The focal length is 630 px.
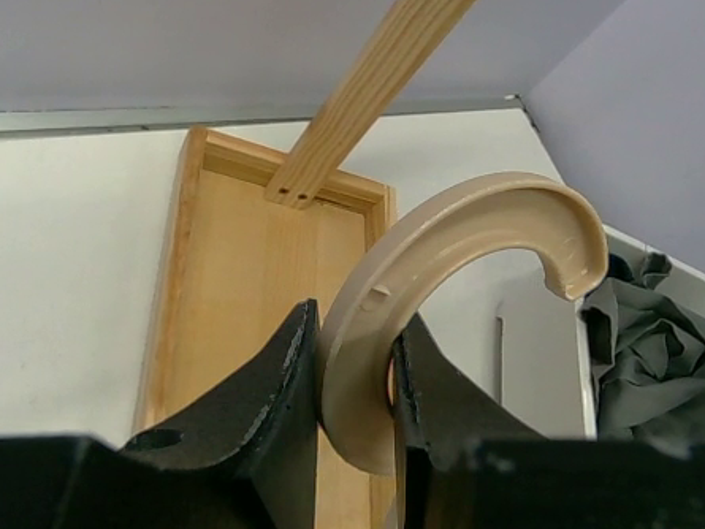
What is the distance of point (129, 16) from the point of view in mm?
553

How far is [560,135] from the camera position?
3.290ft

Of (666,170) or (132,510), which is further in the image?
(666,170)

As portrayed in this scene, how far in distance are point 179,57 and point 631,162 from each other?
25.97 inches

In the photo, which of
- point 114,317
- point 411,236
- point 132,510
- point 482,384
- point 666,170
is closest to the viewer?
point 132,510

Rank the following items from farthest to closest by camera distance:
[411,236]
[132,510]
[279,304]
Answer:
[279,304], [411,236], [132,510]

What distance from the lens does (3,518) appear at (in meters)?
0.033

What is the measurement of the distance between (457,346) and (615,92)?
1.614 feet

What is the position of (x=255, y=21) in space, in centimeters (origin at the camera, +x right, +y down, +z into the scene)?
(-9.6, -24.3, 61.9)

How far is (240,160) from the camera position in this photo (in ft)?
2.122

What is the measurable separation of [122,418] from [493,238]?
472 millimetres

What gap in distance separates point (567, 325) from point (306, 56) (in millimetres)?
409

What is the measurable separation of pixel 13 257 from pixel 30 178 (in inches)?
3.24

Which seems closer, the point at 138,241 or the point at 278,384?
the point at 278,384

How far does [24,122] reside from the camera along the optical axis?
0.600 metres

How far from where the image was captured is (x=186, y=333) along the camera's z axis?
0.576m

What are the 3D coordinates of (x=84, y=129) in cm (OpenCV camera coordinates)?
(-26.6, -13.5, 62.6)

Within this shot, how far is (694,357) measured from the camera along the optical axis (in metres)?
0.628

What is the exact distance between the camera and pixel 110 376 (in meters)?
0.537

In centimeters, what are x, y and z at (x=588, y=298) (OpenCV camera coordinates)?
(23.0, 3.3, 59.6)

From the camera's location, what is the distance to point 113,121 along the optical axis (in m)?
0.645

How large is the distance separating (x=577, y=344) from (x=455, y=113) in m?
0.459

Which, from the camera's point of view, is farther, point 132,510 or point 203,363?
point 203,363
